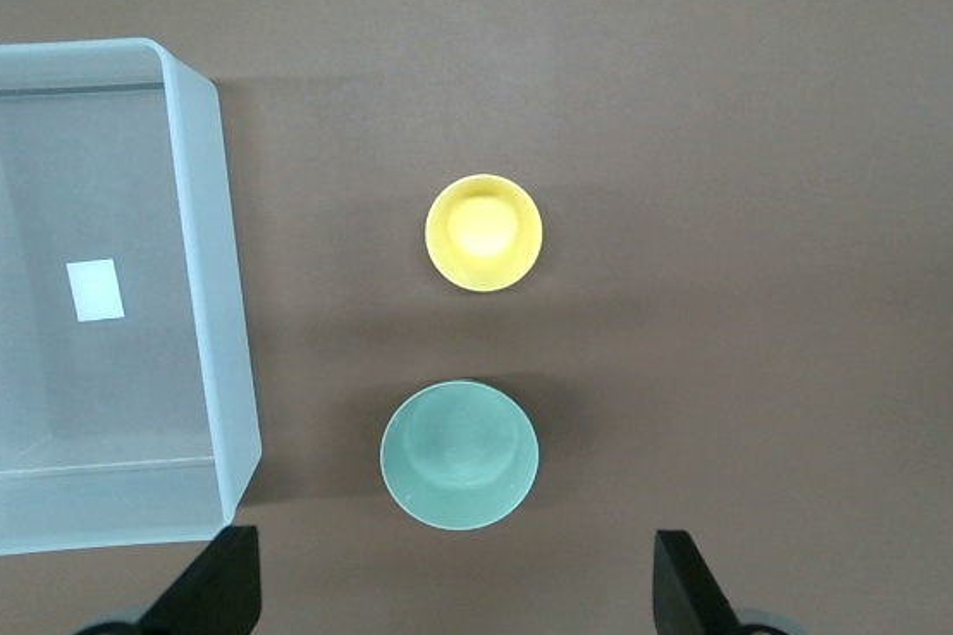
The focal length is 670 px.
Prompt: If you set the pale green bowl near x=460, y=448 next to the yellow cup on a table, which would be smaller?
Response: the yellow cup

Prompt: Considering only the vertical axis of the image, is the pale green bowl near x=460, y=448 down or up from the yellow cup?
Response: down

